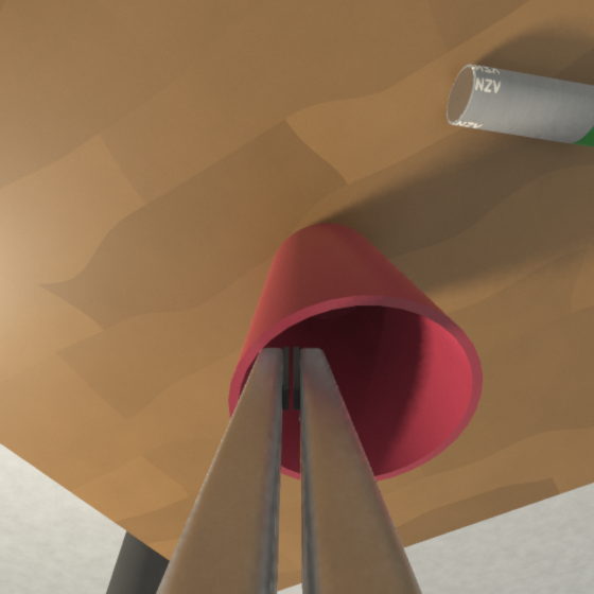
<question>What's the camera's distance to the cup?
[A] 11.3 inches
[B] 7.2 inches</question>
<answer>[B]</answer>
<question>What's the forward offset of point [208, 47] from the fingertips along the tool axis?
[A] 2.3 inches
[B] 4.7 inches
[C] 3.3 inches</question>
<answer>[C]</answer>
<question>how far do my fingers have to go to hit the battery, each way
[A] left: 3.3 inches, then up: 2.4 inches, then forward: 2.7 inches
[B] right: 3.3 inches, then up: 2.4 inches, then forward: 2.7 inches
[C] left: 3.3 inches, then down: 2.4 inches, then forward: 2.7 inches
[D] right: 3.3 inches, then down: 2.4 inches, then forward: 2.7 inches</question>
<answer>[B]</answer>
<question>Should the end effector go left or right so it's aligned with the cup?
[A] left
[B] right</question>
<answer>[B]</answer>
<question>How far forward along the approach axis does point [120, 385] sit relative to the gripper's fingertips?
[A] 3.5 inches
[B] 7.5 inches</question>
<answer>[A]</answer>
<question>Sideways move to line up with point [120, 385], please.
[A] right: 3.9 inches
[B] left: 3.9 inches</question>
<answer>[B]</answer>
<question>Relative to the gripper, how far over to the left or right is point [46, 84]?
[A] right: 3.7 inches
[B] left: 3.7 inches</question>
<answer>[B]</answer>
